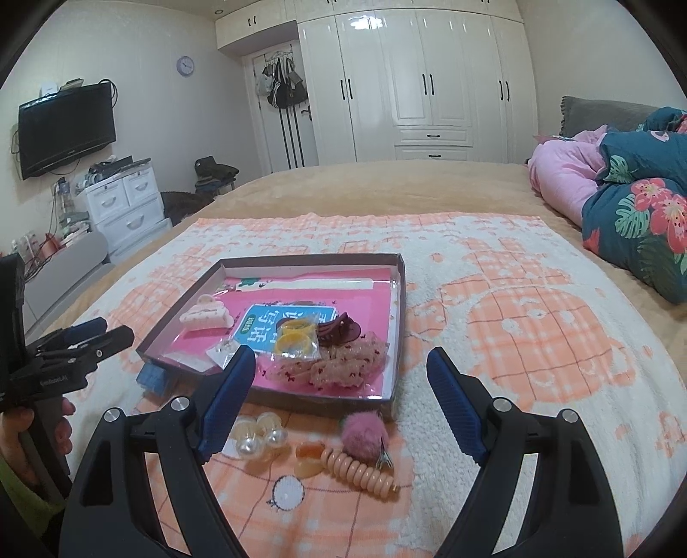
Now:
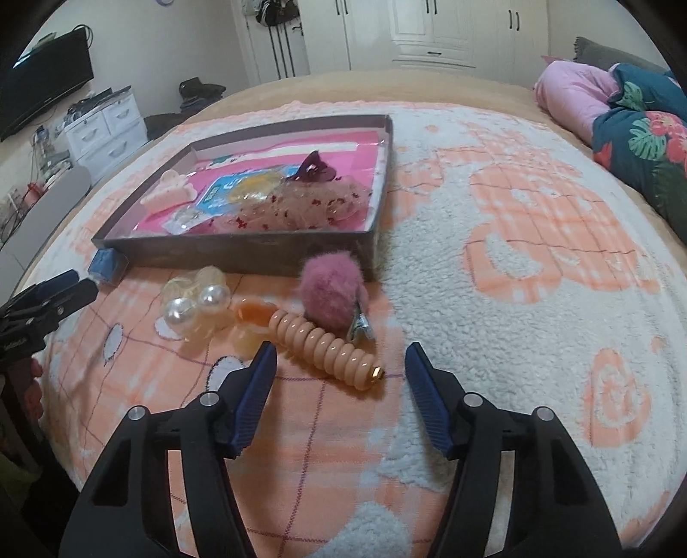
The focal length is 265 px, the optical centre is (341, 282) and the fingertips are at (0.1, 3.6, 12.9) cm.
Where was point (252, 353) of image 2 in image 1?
[307, 474]
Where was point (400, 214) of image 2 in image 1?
[411, 362]
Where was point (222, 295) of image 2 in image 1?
[282, 436]
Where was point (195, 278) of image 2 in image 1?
[258, 419]
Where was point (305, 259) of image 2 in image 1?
[345, 415]
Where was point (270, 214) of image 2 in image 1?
[313, 371]
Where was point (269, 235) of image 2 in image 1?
[317, 397]
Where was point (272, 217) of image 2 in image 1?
[314, 374]
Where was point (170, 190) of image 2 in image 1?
[209, 316]
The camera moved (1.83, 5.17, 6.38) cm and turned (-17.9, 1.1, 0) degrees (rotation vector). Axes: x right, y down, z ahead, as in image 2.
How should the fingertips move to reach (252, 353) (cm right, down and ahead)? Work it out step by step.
Same point in image 1: (307, 474)
Lens distortion: noticeable, but triangulation still works here
Corrected for the turn = (307, 474) rotated by (17.9, -1.1, 0) degrees = (307, 369)
Disparity in x = 307 - 252 = 55 px
Pixels from centre = 307 - 341 = -34 px
Depth = (focal length × move right - pixels from centre × move ahead) / disparity = (265 × 1.83 - (-34) × 6.38) / 55 = (484.95 - (-216.92)) / 55 = 701.87 / 55 = 12.8 cm
Right of the camera ≈ -4.6 cm
Down from the camera ≈ 3.7 cm
From the fingertips = (right, down, depth) - fingertips = (-4.6, 3.7, 12.8) - (0.1, 3.6, 12.9) = (-4.7, 0.1, -0.1) cm
Between the fingers? maybe
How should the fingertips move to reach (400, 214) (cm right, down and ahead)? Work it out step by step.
Same point in image 1: (411, 362)
Lens distortion: too large to triangulate
Depth ≈ 19.4 cm
Right of the camera ≈ 4.5 cm
Down from the camera ≈ -5.1 cm
From the fingertips = (right, down, depth) - fingertips = (4.5, -5.1, 19.4) - (0.1, 3.6, 12.9) = (4.4, -8.7, 6.5) cm
Between the fingers? no
